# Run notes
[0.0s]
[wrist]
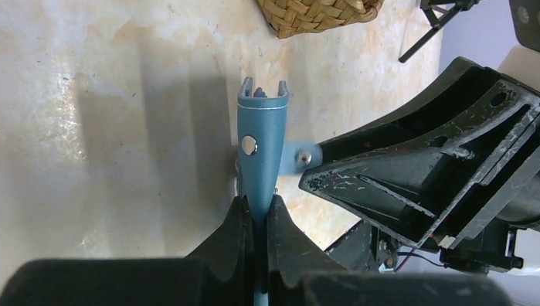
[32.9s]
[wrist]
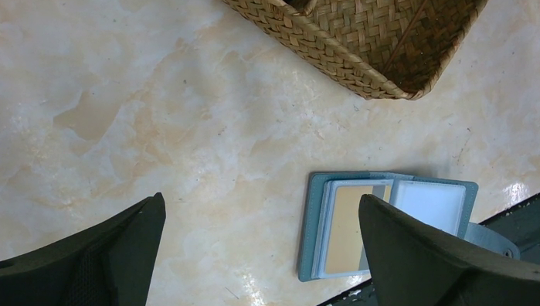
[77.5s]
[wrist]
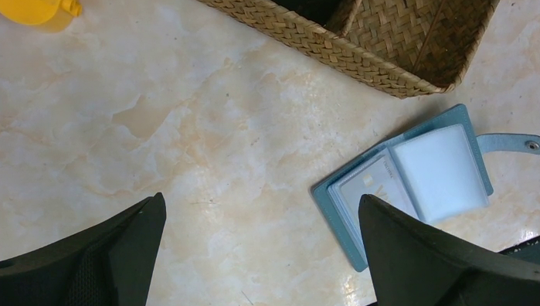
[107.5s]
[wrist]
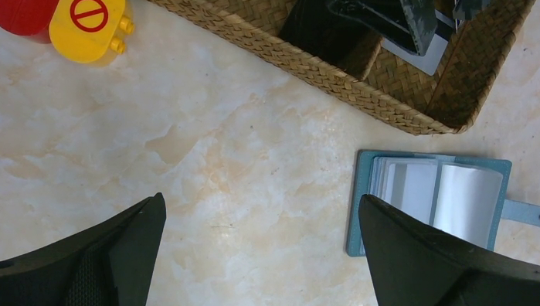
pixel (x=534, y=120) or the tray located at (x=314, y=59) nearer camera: tray located at (x=314, y=59)
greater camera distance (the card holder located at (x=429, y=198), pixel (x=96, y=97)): card holder located at (x=429, y=198)
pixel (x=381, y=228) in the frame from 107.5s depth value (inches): 4.8
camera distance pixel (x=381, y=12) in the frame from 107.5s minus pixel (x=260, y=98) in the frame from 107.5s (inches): -3.2
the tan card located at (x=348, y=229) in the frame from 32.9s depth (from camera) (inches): 11.8
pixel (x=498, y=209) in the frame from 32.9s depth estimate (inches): 14.7
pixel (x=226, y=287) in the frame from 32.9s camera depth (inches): 11.4
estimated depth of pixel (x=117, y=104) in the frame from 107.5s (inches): 10.3
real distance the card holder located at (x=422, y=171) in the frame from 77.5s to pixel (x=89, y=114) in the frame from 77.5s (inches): 11.2
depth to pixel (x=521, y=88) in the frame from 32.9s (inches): 13.1
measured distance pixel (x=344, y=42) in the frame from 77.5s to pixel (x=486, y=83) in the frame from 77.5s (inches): 7.9
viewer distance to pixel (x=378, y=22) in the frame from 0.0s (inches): 14.4
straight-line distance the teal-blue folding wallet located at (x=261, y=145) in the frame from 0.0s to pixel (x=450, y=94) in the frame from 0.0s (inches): 5.9
